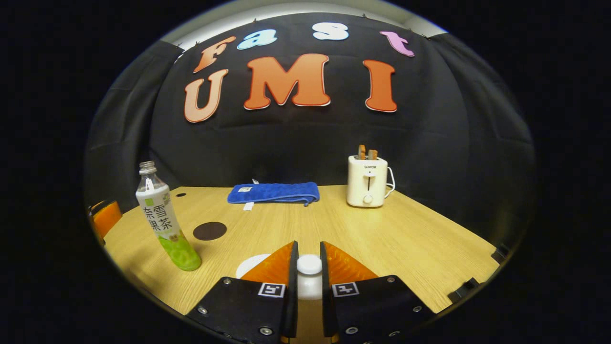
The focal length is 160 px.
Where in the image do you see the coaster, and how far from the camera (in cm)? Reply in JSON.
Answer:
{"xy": [210, 231], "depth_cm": 30.5}

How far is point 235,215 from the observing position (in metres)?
0.42

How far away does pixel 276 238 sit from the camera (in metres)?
0.32

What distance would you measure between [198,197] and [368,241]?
2.192ft

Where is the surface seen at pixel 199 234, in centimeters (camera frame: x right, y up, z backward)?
(-25.8, -16.0, -28.3)

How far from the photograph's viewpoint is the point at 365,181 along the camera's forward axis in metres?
0.45

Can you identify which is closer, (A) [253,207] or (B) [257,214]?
(B) [257,214]

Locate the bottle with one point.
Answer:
(164, 219)

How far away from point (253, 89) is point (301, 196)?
57.8 cm

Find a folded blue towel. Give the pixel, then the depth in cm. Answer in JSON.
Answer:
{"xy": [274, 193], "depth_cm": 55.6}

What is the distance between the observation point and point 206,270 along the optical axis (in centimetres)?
17.5

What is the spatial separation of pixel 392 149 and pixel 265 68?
759mm

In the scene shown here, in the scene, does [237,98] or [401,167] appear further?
[401,167]

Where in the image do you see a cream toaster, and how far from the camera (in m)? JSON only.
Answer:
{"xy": [367, 181], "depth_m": 0.450}

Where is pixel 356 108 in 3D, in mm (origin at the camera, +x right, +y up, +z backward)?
(227, 346, -611)

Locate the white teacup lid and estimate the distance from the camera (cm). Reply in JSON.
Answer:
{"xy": [310, 265], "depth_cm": 10.7}

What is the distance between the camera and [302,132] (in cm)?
65.3

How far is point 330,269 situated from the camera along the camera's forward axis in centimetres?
9.3

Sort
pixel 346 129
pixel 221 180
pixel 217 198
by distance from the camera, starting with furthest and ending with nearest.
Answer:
pixel 221 180
pixel 346 129
pixel 217 198

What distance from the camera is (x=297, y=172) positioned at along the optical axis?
2.349ft

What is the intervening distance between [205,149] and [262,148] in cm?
31.2

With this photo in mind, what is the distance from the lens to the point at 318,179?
72.9 cm
